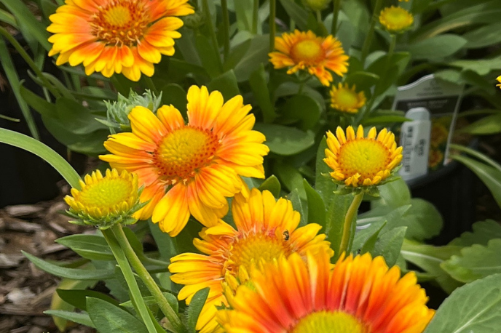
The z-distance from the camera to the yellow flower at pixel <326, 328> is 40.2 centimeters.
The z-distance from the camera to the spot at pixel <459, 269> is 70.7 centimeters.
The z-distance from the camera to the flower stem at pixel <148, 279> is 50.4 centimeters.
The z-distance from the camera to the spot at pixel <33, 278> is 79.2 centimeters.
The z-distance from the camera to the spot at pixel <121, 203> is 48.1 centimeters.
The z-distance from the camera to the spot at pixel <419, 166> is 80.1 centimeters.
